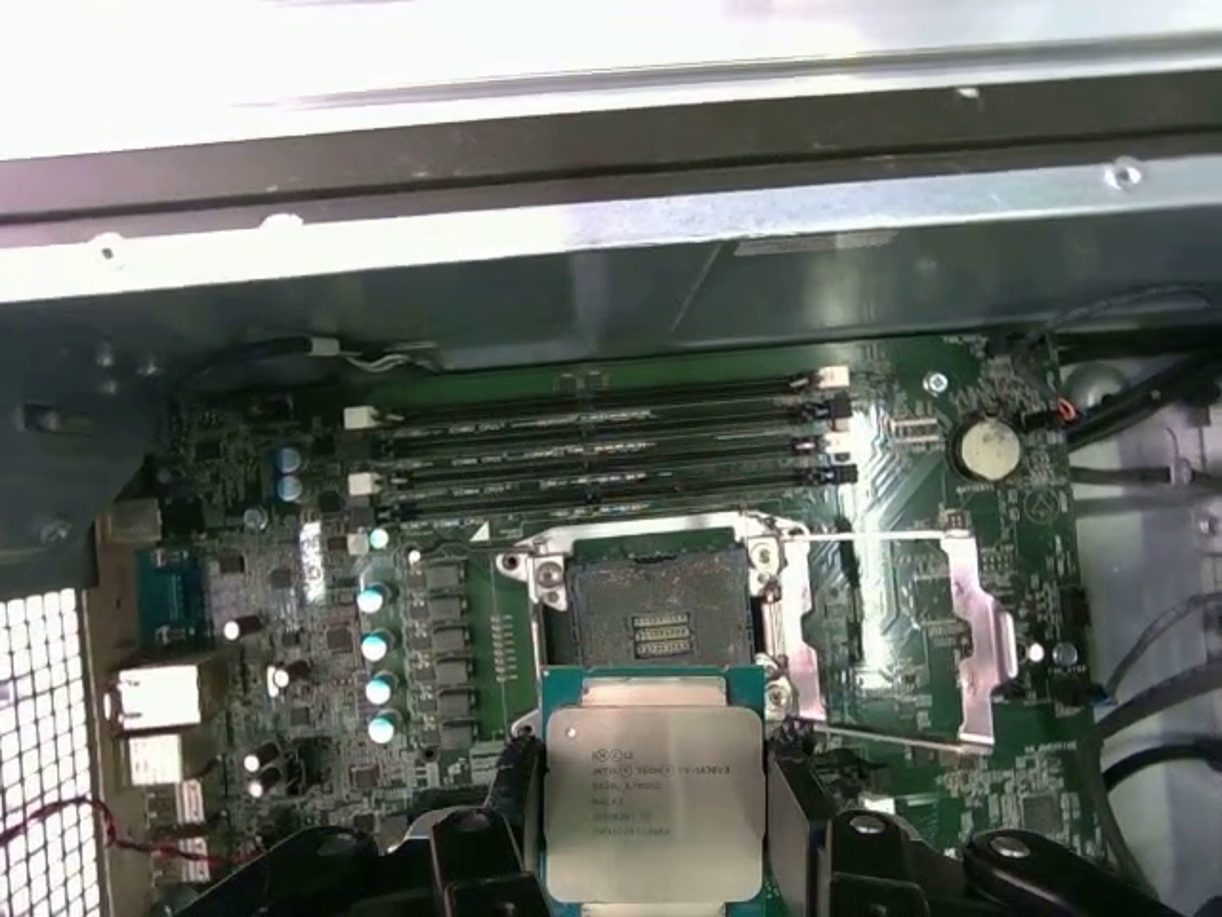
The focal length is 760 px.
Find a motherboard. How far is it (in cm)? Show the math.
Position in the image: (837, 516)
Edges: (139, 600), (1080, 594)
Apparent size = √((1080 − 139)² + (600 − 594)²) = 941 px
Actual size ≈ 30.5 cm
Distance from the camera = focal length × actual size / apparent size = 760 × 30.5 / 941 = 24.6 cm
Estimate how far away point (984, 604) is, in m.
0.20
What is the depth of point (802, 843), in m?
0.12
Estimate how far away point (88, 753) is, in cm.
20.8
